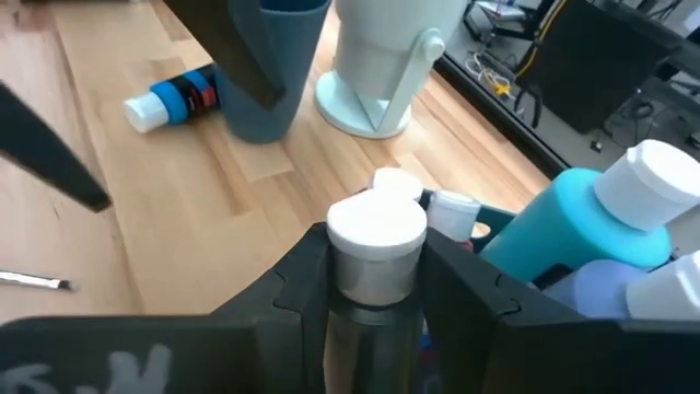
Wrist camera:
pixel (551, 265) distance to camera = 149 millimetres
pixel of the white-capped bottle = (376, 236)
